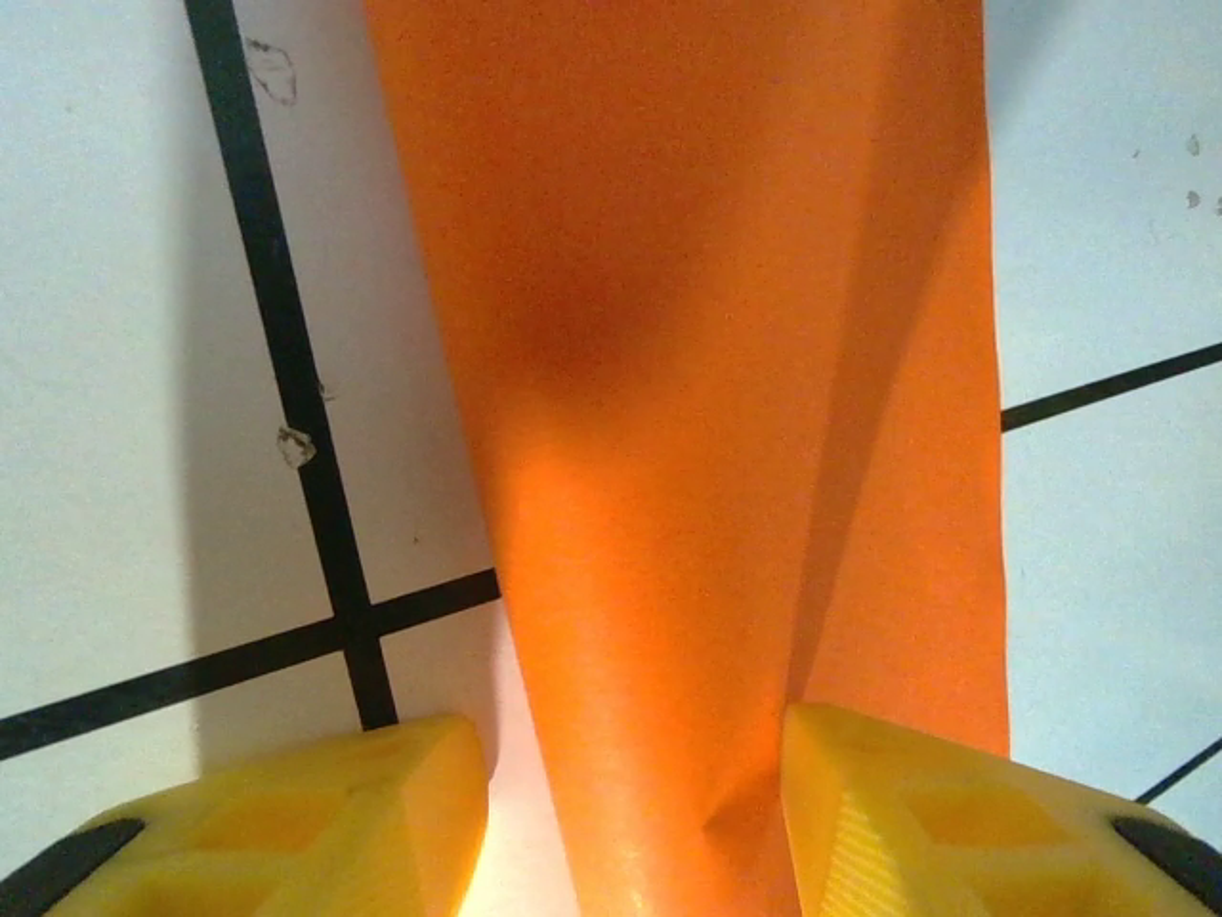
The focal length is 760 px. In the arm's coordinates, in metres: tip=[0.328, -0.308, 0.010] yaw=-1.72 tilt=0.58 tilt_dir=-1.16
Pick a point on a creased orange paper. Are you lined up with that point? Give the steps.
Creased orange paper: at (701, 214)
Spot straight below the gripper: (618, 738)
Gap right in the image ≈ 0.010 m
Gap up in the image ≈ 0.062 m
Image right, in the arm's axes = (cos(yaw), sin(yaw)) = (cos(-1.72), sin(-1.72)) = (-0.149, -0.989)
Image up, in the arm's axes = (-sin(yaw), cos(yaw)) = (0.989, -0.149)
Move = gap right · image right + gap up · image up = 0.010 · (-0.149, -0.989) + 0.062 · (0.989, -0.149) = (0.060, -0.019) m
Goal = tip + move = (0.328, -0.308) + (0.060, -0.019) = (0.388, -0.327) m
Distance to move = √(0.060² + (-0.019)²) = 0.063 m
Lined up (within 0.02 m)? 0.063 ≥ 0.02, so no
